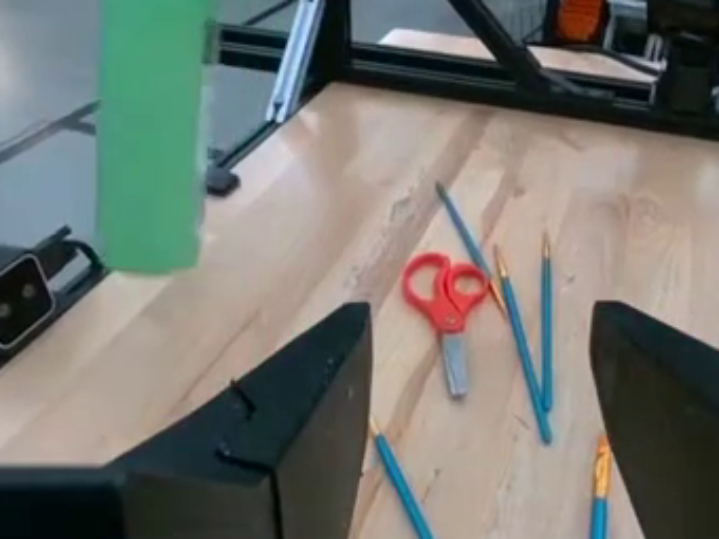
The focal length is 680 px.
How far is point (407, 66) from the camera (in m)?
0.750
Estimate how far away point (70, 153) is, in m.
2.380
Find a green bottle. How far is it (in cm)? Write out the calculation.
Location: (159, 7)
Edges: (101, 109), (206, 115)
Size in pixels = √((206 − 101)² + (115 − 109)²) = 105 px
True size ≈ 4.2 cm
Depth = focal length × true size ÷ size in pixels = 680 × 4.2 ÷ 105 = 27.2 cm
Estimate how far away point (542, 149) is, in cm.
62.1
